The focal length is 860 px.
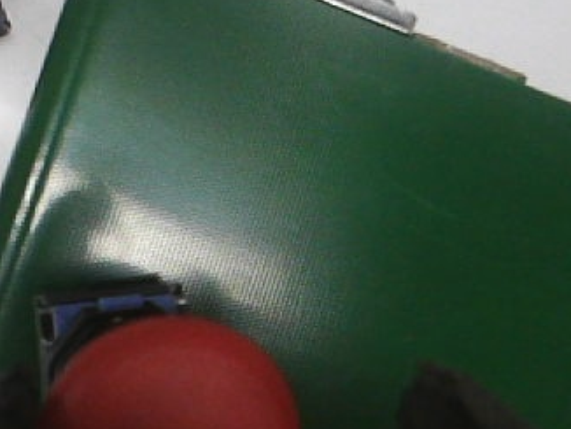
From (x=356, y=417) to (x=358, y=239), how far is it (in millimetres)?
43

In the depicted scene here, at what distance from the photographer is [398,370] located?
0.212m

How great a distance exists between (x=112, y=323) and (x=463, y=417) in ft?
0.268

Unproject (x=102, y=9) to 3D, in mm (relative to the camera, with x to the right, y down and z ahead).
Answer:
(-41, -46, 193)

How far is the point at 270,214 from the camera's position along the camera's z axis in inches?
8.02

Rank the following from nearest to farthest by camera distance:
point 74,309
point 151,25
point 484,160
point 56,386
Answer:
point 56,386
point 74,309
point 151,25
point 484,160

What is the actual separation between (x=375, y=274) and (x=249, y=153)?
0.043 metres

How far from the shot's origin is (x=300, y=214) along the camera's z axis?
0.674ft

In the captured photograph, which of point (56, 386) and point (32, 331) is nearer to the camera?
point (56, 386)

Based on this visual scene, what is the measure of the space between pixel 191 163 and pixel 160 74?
22 millimetres

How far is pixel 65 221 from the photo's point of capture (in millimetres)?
191

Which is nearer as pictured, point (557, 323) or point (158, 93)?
point (158, 93)

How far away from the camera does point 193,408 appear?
128mm

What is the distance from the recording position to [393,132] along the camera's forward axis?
21.1 centimetres

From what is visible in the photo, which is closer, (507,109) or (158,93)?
(158,93)

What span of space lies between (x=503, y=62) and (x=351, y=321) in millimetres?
129

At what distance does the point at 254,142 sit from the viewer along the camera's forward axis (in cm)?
20.2

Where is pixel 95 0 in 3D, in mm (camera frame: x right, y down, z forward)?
(-43, -49, 194)

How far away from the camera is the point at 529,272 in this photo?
221 millimetres

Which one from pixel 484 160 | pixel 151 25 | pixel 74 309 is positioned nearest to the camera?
pixel 74 309

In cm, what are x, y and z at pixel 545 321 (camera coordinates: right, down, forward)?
(6.5, 2.7, 22.2)

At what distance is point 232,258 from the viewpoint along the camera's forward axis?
201mm
